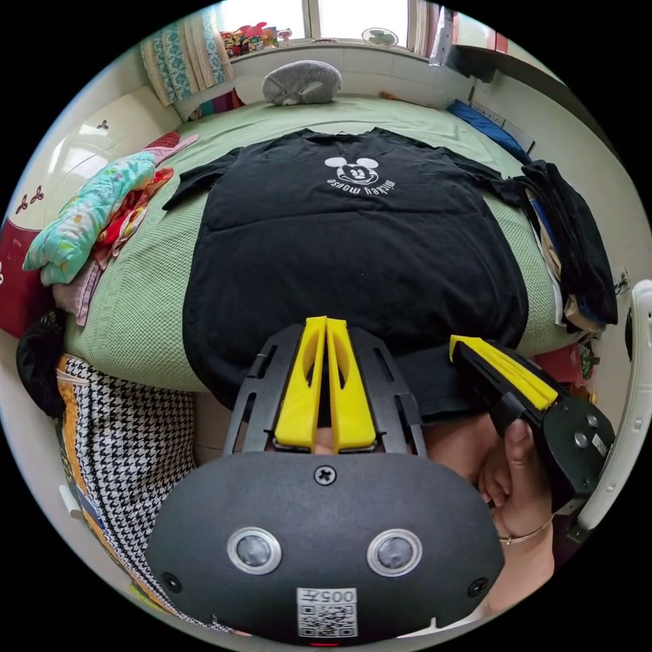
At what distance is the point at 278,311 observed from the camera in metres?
0.229

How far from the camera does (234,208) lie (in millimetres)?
263

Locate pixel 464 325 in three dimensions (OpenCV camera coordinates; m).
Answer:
(0.180, -0.007, 0.216)

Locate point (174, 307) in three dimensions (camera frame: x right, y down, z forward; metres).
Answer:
(-0.237, -0.036, 0.234)

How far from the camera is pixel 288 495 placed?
0.136 feet

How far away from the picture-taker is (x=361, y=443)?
0.202 feet

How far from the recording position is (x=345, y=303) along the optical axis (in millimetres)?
223

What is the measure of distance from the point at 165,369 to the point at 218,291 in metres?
0.160

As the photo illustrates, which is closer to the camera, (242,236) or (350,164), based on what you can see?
(242,236)

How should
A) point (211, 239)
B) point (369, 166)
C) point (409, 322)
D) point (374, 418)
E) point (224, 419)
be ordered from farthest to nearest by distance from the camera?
point (224, 419) > point (369, 166) > point (211, 239) > point (409, 322) > point (374, 418)

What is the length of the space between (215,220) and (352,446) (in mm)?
362

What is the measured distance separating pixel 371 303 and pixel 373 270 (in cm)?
4.5

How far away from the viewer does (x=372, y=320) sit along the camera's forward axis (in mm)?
218

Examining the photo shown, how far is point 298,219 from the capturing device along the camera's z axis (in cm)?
25.9

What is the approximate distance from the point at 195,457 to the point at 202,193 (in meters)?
0.877

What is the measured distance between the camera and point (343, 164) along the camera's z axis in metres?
0.295

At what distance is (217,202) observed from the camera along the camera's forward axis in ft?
0.867

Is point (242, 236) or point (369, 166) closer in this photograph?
point (242, 236)

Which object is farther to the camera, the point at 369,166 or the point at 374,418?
the point at 369,166

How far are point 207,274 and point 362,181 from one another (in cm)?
30.3

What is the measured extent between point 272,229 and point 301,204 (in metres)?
0.067

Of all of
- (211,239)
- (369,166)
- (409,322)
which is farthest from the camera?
(369,166)

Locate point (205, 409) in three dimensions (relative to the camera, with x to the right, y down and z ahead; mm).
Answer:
(-470, 299, 602)
